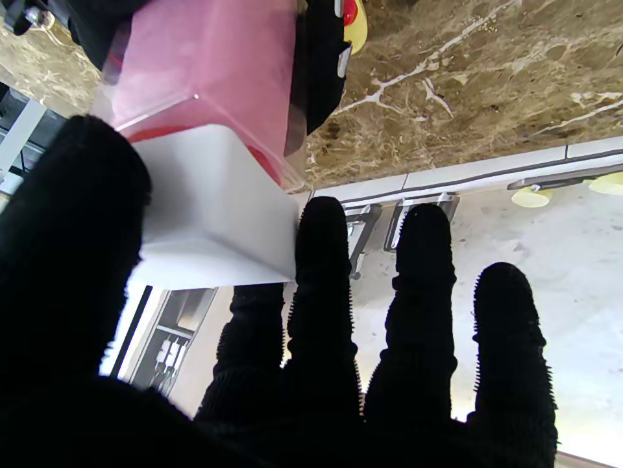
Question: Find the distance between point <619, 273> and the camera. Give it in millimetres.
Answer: Roughly 343 mm.

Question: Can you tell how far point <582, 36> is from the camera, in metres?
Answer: It's roughly 0.322 m from the lens.

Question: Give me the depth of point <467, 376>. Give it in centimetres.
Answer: Its depth is about 37.9 cm.

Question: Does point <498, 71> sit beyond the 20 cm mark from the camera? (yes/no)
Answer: Yes

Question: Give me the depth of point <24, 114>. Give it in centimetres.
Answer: It's roughly 201.8 cm from the lens.

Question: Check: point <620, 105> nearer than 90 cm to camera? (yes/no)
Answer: Yes

